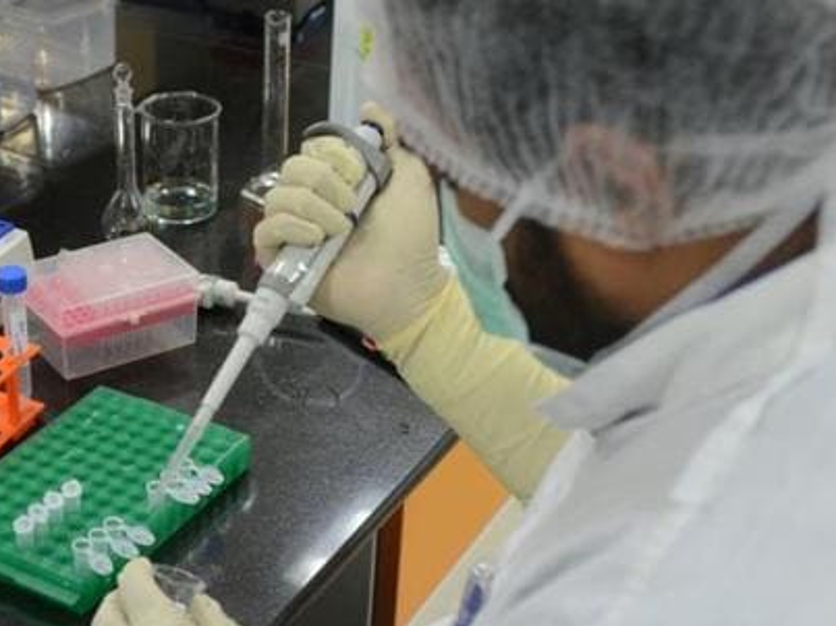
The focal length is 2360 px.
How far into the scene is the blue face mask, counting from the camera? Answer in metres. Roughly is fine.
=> about 1.15 m
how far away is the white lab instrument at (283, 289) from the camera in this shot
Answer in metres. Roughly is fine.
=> about 1.41 m
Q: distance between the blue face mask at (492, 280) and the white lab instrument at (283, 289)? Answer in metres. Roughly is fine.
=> about 0.28 m
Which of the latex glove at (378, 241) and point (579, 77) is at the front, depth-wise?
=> point (579, 77)
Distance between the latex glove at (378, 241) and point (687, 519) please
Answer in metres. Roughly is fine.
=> about 0.47 m
